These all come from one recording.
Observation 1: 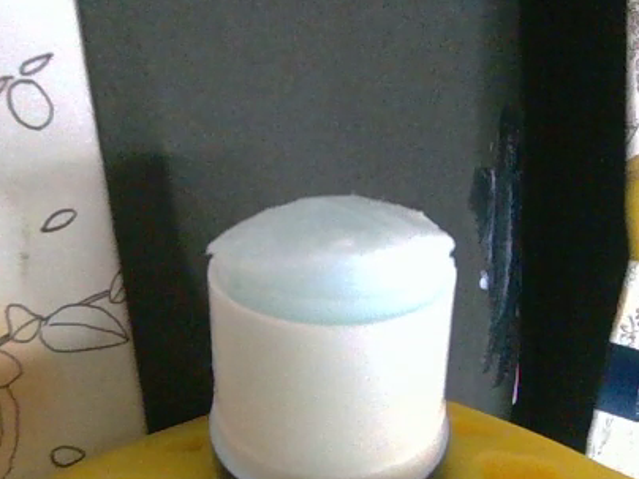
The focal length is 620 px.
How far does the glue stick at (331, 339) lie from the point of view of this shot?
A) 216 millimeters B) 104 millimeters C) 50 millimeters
C) 50 millimeters
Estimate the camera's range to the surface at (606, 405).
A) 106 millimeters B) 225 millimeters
B) 225 millimeters
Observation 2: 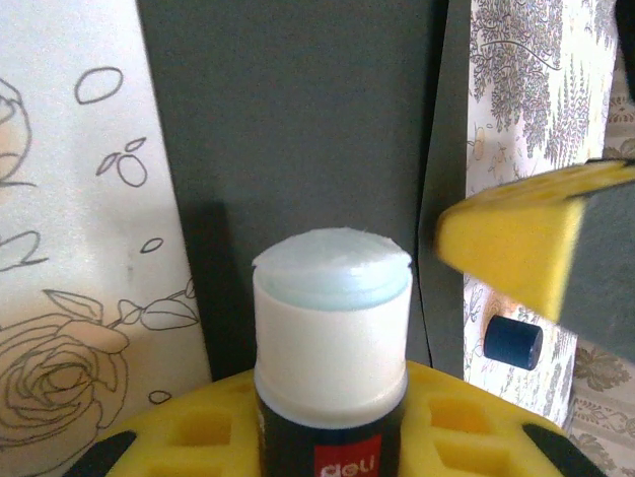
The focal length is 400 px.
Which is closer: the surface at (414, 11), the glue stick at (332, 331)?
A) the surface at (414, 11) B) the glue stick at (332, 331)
B) the glue stick at (332, 331)
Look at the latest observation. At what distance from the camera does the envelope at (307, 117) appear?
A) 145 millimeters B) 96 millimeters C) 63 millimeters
B) 96 millimeters
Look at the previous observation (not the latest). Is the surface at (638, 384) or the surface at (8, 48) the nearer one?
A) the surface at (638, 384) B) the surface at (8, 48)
B) the surface at (8, 48)
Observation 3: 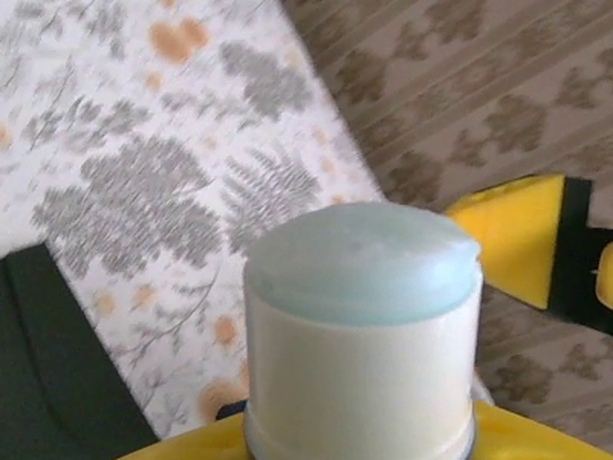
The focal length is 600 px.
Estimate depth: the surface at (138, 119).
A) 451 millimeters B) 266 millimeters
A) 451 millimeters
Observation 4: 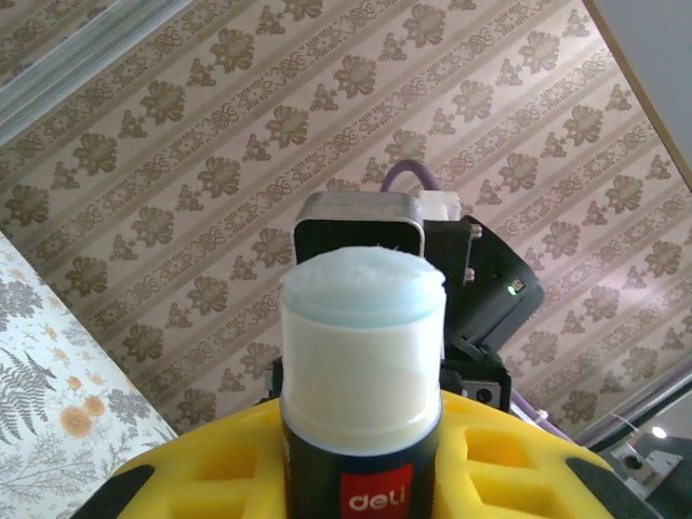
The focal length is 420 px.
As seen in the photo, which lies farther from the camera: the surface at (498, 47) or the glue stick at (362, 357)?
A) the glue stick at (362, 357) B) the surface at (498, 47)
B) the surface at (498, 47)
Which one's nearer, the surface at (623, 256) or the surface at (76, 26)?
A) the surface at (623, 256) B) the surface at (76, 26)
B) the surface at (76, 26)
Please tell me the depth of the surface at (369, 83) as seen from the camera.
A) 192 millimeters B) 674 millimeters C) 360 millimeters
B) 674 millimeters
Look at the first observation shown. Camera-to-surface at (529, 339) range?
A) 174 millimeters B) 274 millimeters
A) 174 millimeters
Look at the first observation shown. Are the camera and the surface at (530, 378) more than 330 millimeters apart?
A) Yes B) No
B) No
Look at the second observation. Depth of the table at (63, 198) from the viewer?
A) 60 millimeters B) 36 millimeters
A) 60 millimeters
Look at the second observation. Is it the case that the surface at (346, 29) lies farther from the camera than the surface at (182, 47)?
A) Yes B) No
A) Yes
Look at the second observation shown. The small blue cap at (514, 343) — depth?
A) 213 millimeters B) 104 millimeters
A) 213 millimeters
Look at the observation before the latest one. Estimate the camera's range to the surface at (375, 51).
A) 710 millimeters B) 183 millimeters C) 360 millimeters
A) 710 millimeters
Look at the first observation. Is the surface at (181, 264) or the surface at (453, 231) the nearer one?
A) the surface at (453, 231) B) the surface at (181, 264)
B) the surface at (181, 264)
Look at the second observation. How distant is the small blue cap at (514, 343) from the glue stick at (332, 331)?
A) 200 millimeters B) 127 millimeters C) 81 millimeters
A) 200 millimeters
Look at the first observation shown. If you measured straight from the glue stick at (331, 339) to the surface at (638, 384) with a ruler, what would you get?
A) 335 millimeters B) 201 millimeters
B) 201 millimeters
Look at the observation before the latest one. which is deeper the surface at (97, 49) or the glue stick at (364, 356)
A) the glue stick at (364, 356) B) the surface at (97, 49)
B) the surface at (97, 49)
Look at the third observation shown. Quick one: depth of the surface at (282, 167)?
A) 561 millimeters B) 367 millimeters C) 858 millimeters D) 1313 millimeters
A) 561 millimeters
